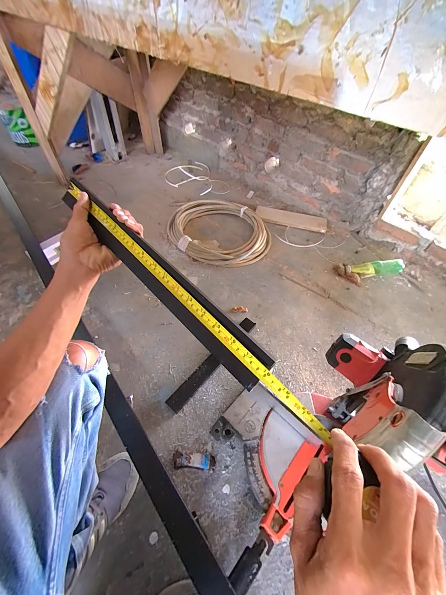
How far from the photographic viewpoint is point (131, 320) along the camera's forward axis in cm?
82.9

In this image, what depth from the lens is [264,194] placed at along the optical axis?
1358mm

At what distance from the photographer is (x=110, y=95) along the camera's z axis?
125.4 centimetres

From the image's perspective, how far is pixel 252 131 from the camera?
3.928 ft

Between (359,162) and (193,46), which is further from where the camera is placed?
(359,162)

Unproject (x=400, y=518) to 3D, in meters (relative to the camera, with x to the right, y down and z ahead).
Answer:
(0.116, 0.145, 0.158)

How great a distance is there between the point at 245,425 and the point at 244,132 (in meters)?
1.329

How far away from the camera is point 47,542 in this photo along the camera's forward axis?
322mm

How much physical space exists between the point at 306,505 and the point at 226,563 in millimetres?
492

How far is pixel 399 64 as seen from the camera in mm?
271

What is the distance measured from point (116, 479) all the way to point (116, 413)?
0.149 meters

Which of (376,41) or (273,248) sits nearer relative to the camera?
(376,41)

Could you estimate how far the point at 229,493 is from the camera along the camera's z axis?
0.568 metres

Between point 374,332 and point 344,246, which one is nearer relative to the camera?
point 374,332

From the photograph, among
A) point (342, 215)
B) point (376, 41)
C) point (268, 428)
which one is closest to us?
point (376, 41)

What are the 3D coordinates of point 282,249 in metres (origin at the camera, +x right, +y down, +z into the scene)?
(0.271, -0.220, 1.106)

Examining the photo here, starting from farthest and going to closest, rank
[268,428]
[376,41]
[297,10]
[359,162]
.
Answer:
1. [359,162]
2. [268,428]
3. [297,10]
4. [376,41]

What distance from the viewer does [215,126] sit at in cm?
131.6

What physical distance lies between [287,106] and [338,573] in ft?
4.373

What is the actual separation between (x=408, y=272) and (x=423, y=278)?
63 millimetres

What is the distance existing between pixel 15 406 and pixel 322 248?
1145 mm

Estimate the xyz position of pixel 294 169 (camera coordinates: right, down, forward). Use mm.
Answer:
(351, -630, 1194)

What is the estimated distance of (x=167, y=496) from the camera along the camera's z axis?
451mm
